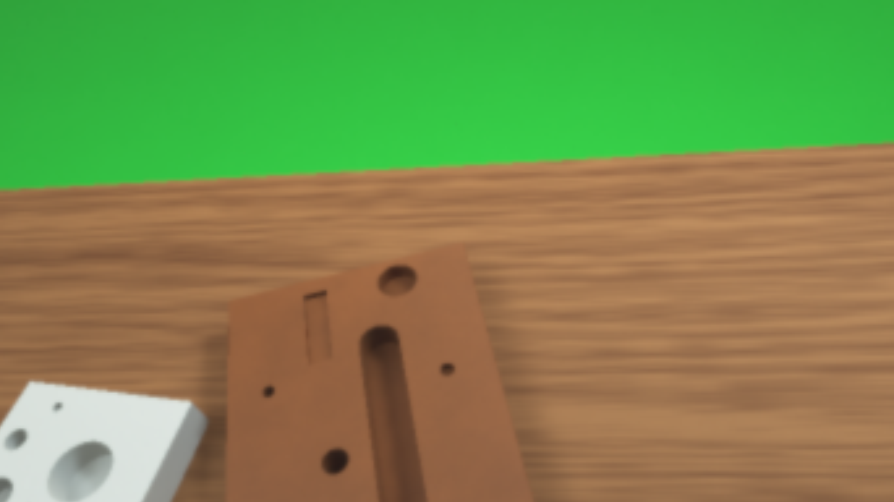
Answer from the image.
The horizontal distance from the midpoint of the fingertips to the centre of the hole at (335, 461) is 166 mm.
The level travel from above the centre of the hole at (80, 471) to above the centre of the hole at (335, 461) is 152 mm.
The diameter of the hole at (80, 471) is 38 mm.
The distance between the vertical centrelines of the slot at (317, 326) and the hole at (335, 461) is 96 mm.
